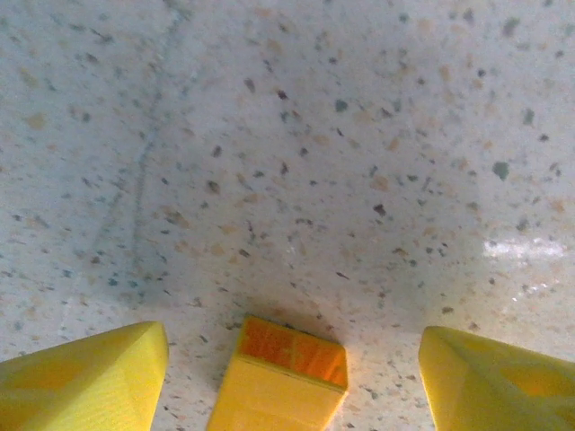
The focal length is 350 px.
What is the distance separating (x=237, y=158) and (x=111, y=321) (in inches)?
2.71

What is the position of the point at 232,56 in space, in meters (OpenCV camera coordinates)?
(-0.012, -0.034, 0.073)

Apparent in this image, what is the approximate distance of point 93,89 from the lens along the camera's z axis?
79 millimetres

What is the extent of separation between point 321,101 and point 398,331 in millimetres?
67

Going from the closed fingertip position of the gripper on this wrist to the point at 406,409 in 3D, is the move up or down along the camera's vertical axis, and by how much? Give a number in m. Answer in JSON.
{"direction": "down", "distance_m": 0.029}

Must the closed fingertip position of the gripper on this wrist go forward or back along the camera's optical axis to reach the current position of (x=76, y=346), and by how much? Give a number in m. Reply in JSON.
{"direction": "back", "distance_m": 0.018}

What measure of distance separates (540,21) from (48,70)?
103mm

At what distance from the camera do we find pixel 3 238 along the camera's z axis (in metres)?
0.10

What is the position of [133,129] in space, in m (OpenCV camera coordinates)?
(-0.036, -0.020, 0.082)

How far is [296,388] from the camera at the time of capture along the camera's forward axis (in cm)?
9.1

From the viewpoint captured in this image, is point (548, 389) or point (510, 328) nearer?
point (548, 389)

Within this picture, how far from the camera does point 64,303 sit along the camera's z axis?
0.354 ft

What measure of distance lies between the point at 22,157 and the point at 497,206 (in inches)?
4.62

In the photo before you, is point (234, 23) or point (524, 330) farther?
point (524, 330)

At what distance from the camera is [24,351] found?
0.12 metres

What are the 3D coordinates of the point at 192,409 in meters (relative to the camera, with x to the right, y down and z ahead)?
(-0.033, 0.069, 0.122)

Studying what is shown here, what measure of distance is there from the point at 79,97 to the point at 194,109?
2.7 cm

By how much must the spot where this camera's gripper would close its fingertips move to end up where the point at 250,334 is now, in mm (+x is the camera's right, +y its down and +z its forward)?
(-11, -2, 3)

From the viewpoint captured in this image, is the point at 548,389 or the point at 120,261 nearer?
the point at 548,389

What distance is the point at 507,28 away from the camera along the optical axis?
6.6 cm

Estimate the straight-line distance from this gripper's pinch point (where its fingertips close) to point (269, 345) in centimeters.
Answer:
0.6

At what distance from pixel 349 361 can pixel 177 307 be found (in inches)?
2.14

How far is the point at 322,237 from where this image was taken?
0.09 m

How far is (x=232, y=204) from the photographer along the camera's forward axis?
0.09 metres

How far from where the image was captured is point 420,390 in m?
0.11
